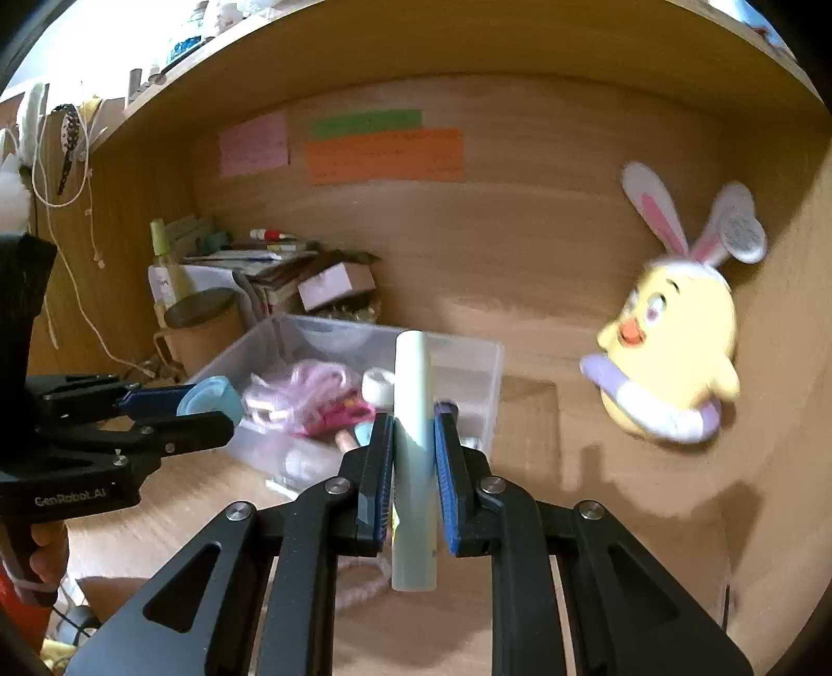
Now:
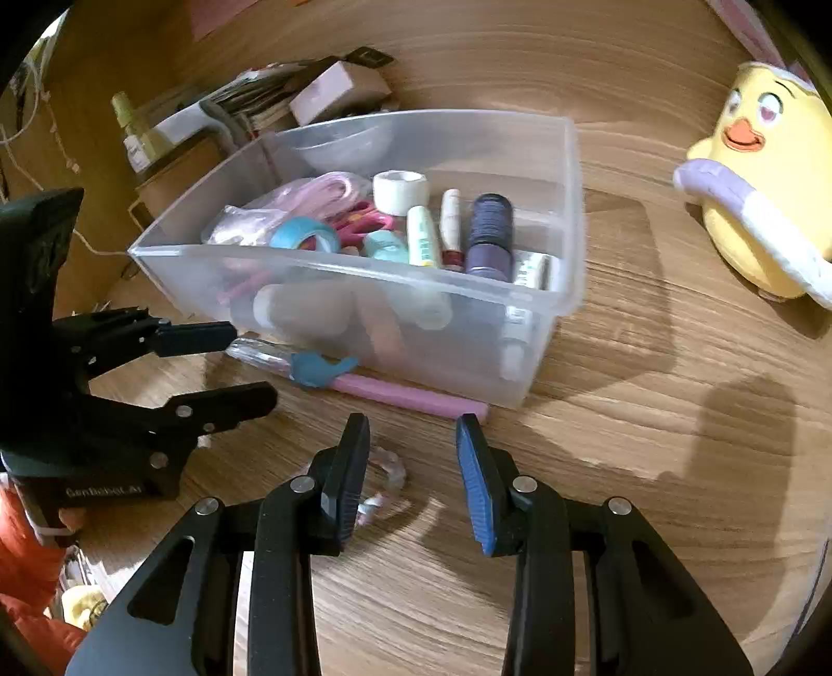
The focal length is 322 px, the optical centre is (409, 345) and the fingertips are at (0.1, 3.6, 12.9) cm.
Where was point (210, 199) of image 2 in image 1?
[235, 364]
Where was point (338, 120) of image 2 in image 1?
[340, 321]
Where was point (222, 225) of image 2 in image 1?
[251, 393]
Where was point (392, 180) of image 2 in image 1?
[377, 381]
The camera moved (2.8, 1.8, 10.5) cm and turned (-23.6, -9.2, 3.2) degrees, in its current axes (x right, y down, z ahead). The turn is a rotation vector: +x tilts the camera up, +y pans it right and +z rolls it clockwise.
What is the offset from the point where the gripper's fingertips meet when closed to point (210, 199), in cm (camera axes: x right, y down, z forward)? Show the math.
In image 1: (235, 364)
Lens distortion: too large to triangulate
Depth ≈ 20.2 cm
Right of the camera ≈ -16.0 cm
Down from the camera ≈ -11.7 cm
Offset = (right, down, depth) − fingertips = (-16.0, -11.7, 20.2) − (0.1, 3.6, 12.9) = (-16.1, -15.3, 7.3) cm
Between the fingers? no
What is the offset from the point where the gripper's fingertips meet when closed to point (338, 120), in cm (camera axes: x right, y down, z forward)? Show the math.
In image 1: (340, 321)
Lens distortion: too large to triangulate
Depth ≈ 19.8 cm
Right of the camera ≈ -5.5 cm
Down from the camera ≈ -17.2 cm
Offset = (right, down, depth) − fingertips = (-5.5, -17.2, 19.8) − (0.1, 3.6, 12.9) = (-5.6, -20.8, 6.9) cm
Between the fingers? no
